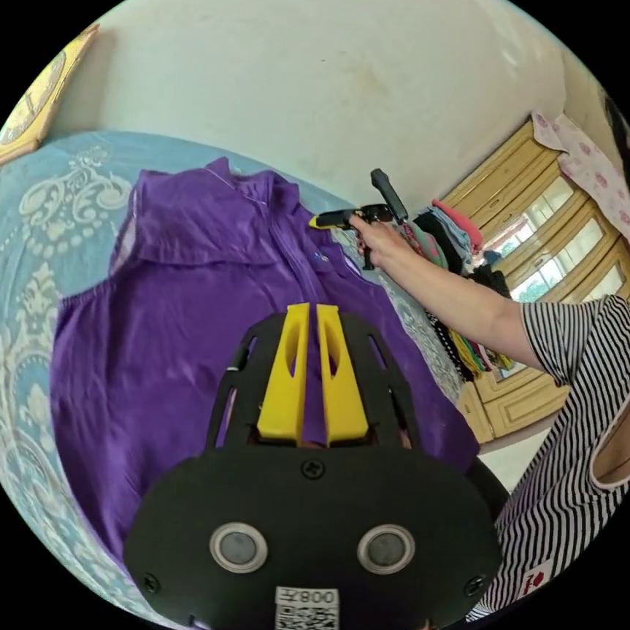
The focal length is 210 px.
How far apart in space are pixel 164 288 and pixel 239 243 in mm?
174

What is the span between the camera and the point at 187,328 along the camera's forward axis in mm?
250

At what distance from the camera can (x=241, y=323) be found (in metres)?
0.30

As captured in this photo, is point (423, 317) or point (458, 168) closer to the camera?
point (423, 317)

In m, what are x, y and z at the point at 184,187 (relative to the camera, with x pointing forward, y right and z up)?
(0.335, -0.278, 0.273)

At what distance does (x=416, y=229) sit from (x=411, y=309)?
77.5cm

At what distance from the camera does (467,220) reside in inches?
42.46

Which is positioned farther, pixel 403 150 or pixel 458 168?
pixel 458 168

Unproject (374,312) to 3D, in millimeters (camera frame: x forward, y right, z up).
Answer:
(539, 159, 8)

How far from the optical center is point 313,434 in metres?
0.24

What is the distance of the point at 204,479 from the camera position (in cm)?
4.1

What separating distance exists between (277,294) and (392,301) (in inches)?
19.58

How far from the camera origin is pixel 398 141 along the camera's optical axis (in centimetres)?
85.4

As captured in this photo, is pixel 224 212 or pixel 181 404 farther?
pixel 224 212

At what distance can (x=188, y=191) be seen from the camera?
1.118 feet

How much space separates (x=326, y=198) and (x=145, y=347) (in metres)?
1.00

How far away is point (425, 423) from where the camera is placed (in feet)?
1.37

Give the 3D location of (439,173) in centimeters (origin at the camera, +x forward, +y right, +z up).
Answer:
(119.3, 96.2, 108.8)

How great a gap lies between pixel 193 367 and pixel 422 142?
1543 mm

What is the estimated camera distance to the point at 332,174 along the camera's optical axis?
95.0 cm

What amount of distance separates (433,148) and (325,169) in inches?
32.08

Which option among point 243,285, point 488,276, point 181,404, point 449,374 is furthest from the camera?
point 488,276

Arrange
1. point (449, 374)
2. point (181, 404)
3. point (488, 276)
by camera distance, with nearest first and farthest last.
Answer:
point (181, 404)
point (449, 374)
point (488, 276)
